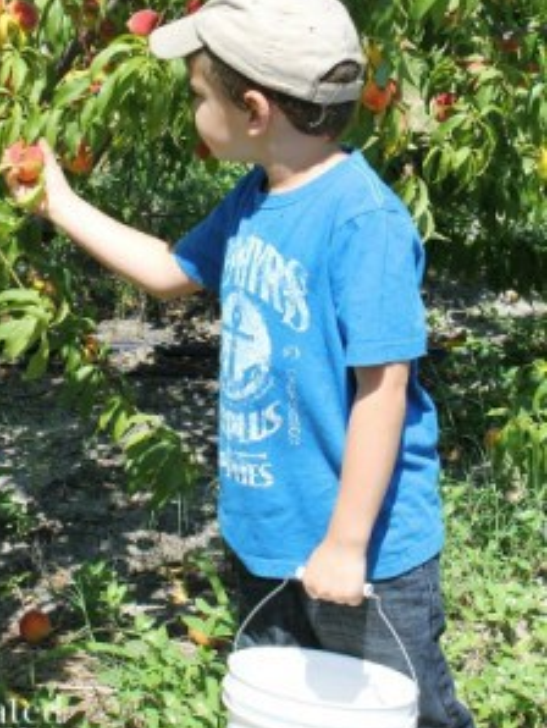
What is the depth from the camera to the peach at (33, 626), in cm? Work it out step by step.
Edges: (35, 608), (35, 644)
Actual size parallel to the image plane ~ 7.0 cm
Size in the image = 644 - 608 = 36 px
Focal length ~ 1520 px
Distance = focal length * actual size / size in the image = 1520 * 7.0 / 36 = 295.6 cm
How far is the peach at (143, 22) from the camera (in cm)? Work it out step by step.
Edges: (126, 22), (159, 22)
Actual size parallel to the image plane ~ 5.1 cm
Size in the image = 159 - 126 = 33 px
Distance = focal length * actual size / size in the image = 1520 * 5.1 / 33 = 234.9 cm
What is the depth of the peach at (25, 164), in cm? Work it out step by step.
Edges: (23, 142), (23, 186)
Actual size parallel to the image plane ~ 6.0 cm
Size in the image = 186 - 142 = 44 px
Distance = focal length * actual size / size in the image = 1520 * 6.0 / 44 = 207.3 cm
